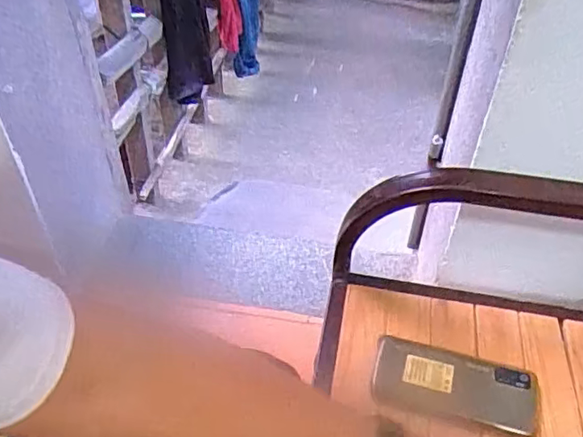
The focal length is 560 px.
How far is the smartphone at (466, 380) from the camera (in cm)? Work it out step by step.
Opposite edges: (373, 368), (539, 409)
True span across the line of sight ≈ 17.4 cm
Span in pixels = √((539 − 373)² + (409 − 368)²) = 171 px
Distance from the camera = focal length × true span / span in pixels = 560 × 17.4 / 171 = 57.0 cm
